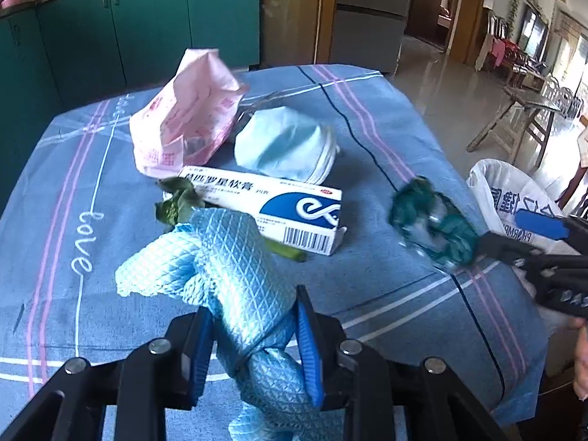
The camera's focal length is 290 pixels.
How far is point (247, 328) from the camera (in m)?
0.098
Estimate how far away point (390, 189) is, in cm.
25.2
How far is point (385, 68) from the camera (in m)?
1.740
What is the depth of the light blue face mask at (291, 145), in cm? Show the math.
Actual size ≈ 7.4 cm
Opposite edges: (241, 130), (334, 158)
Apparent size = √((334 − 241)² + (158 − 130)²) = 97 px
Distance from the camera = focal length × actual size ÷ apparent size = 290 × 7.4 ÷ 97 = 22.1 cm
